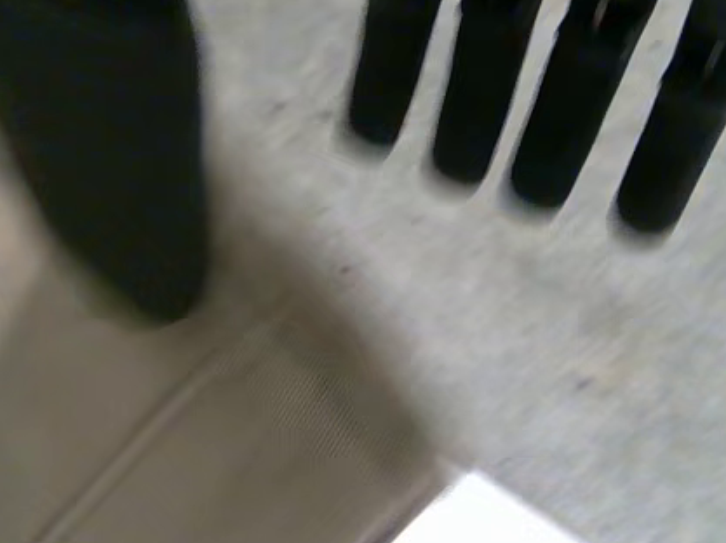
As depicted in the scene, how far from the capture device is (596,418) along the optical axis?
0.52 meters

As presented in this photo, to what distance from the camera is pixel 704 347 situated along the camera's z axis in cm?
49.2

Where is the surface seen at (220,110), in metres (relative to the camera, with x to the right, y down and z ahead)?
(-0.111, -0.126, 0.547)

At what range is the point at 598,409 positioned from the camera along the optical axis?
0.51 metres

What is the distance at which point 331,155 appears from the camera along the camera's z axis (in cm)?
53.3

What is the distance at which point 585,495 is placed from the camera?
0.53m

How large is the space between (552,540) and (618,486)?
6.8 cm

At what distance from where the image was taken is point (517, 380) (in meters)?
0.53

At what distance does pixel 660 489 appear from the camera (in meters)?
0.51

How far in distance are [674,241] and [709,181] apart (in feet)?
0.16

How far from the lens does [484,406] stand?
0.53 meters

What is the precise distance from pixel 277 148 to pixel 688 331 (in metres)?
0.34

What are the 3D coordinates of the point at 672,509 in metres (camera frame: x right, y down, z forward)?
(0.240, 0.184, 0.512)

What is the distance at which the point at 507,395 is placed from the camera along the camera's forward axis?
528 millimetres

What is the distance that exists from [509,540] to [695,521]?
164 mm

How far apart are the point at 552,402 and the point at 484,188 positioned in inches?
6.81

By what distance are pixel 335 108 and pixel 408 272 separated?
137mm

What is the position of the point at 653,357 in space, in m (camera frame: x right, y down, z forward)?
(0.218, 0.065, 0.501)
